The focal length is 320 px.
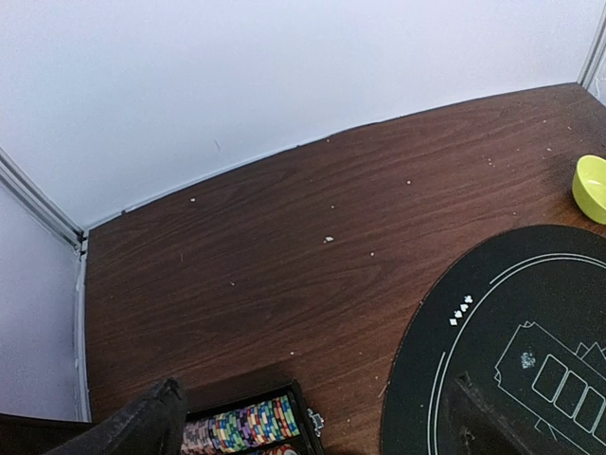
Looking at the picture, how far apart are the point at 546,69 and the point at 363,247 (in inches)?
23.59

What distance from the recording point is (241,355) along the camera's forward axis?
1.048 ft

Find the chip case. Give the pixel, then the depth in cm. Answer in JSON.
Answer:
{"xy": [240, 425], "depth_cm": 24.1}

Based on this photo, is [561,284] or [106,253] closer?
[561,284]

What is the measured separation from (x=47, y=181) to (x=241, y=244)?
13.30 inches

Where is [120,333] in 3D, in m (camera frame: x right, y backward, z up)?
(-0.245, -0.346, -0.123)

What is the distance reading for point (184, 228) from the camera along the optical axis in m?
0.421

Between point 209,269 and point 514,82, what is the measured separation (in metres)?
0.655

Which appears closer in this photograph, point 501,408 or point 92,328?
point 501,408

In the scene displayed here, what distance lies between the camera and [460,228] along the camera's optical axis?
0.368 m

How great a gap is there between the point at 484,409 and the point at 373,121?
19.28 inches

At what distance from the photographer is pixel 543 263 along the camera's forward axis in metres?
0.324

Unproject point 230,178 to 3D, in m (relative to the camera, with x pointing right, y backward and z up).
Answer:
(-0.122, -0.461, 0.087)

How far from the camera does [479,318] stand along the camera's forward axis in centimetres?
30.5

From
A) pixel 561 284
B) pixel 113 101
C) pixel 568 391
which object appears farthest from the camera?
pixel 113 101

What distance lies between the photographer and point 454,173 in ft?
1.365

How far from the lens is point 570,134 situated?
17.32 inches

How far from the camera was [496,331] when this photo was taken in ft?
0.964
